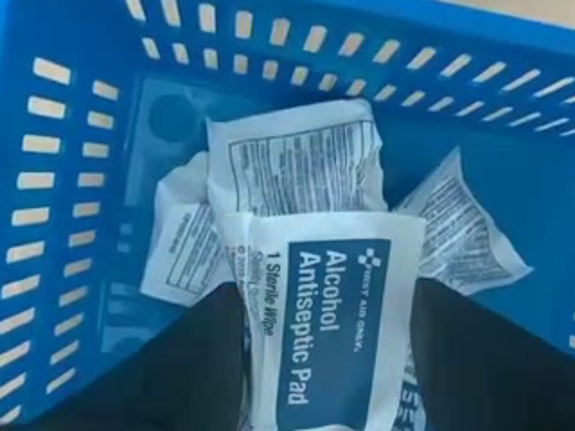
Give me the direct distance from point (408, 114) to point (410, 223). [inches]
Around 2.0 inches

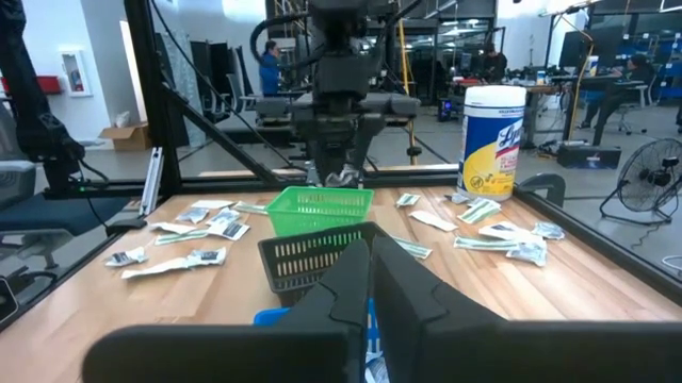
Give me the direct distance from point (156, 183) to point (643, 217). [inches]
Around 124.4 inches

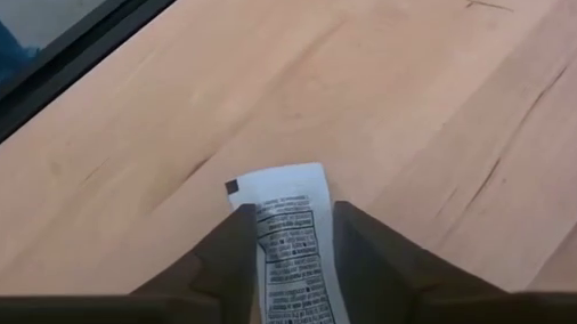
Give me the direct distance from point (270, 170) to point (118, 170). [inches]
Around 2.0 inches

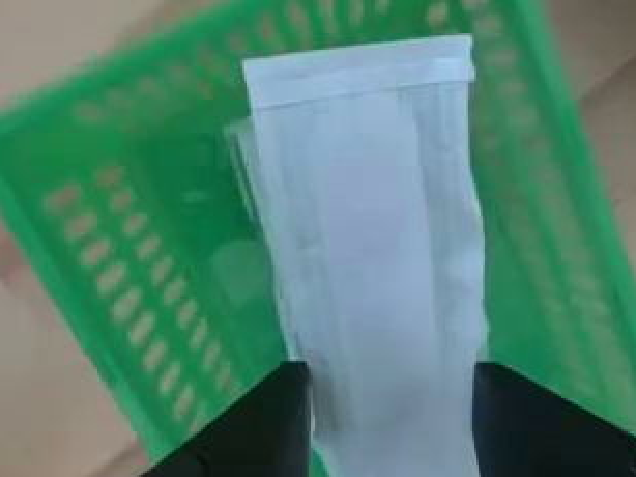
Give me the direct distance from point (197, 187) to point (32, 388). [inches]
Around 3.3 inches

